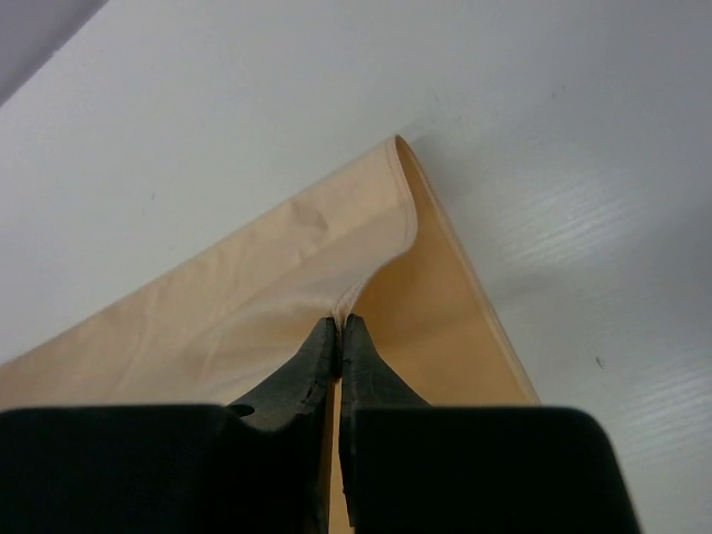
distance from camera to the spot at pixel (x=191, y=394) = 32.6 cm
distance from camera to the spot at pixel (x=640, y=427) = 24.9 cm
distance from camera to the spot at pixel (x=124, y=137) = 39.8 cm
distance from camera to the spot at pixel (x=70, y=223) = 42.0 cm
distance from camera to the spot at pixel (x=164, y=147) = 38.1 cm
